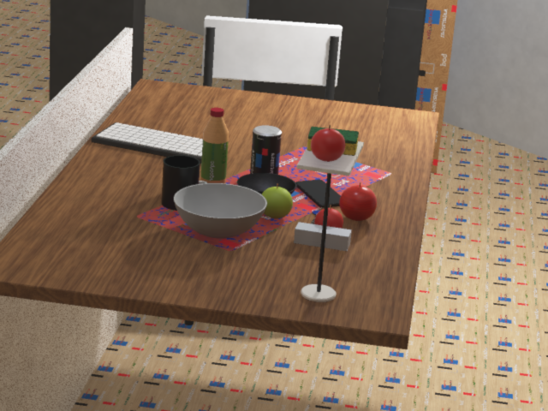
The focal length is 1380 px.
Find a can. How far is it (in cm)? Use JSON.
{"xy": [265, 150], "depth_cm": 314.4}
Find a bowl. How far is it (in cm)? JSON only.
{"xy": [219, 206], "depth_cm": 296.9}
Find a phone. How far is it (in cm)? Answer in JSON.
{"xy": [318, 193], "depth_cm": 312.7}
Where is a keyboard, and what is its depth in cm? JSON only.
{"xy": [149, 140], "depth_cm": 334.5}
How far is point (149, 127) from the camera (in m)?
3.490
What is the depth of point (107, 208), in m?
2.979
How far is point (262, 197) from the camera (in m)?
2.920
